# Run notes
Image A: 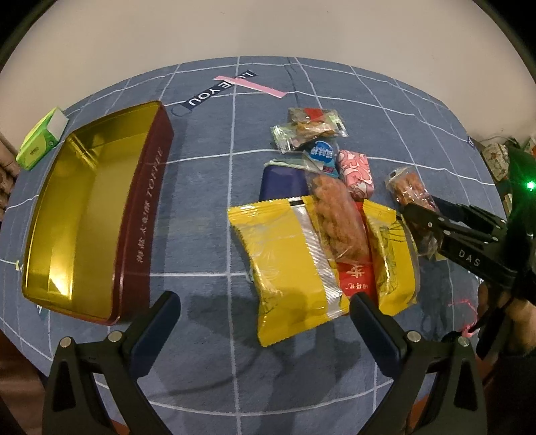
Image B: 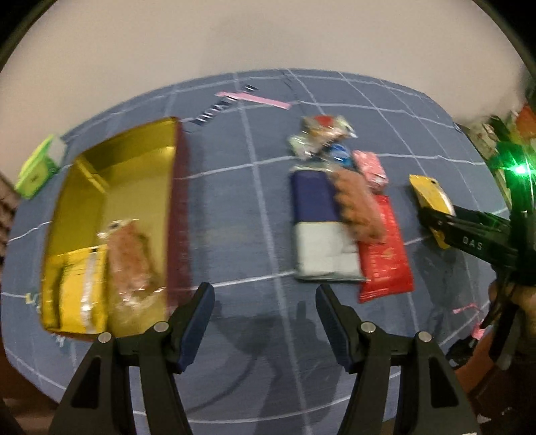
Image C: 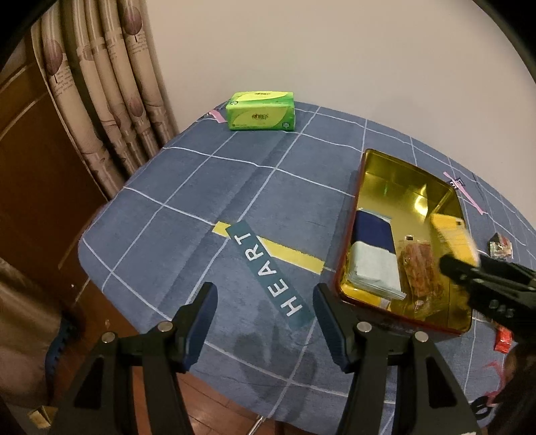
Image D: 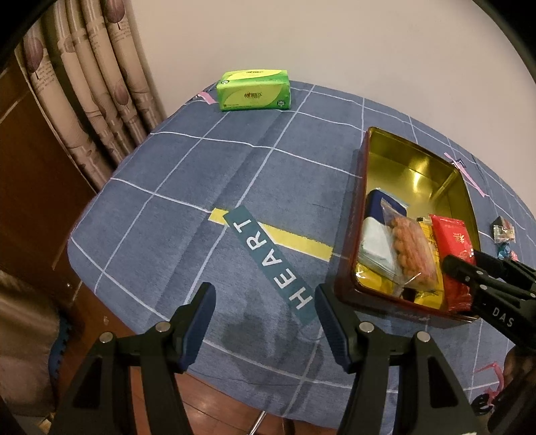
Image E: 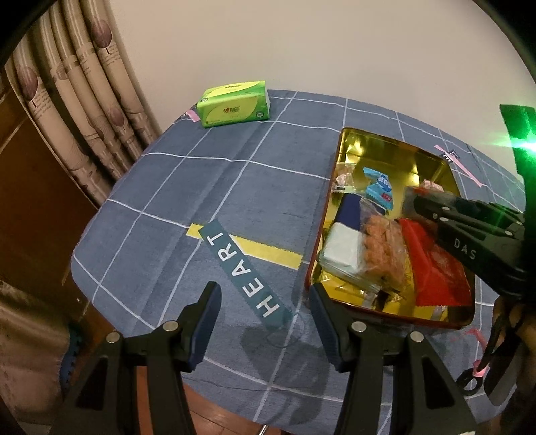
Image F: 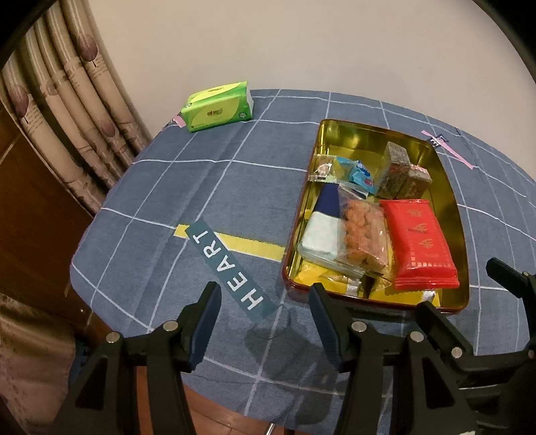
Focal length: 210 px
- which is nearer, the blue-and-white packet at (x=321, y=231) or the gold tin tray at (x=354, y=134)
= blue-and-white packet
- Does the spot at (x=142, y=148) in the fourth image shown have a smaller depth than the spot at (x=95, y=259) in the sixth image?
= nope
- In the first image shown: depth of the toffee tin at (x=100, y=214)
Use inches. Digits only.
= 7.1
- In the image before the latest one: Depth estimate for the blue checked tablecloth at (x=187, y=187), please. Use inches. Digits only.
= 11.0
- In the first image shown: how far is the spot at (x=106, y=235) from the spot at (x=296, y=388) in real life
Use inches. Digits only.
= 9.2
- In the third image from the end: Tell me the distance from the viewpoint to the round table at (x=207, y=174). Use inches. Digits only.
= 10.2
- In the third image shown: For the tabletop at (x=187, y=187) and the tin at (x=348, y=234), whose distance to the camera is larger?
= tabletop
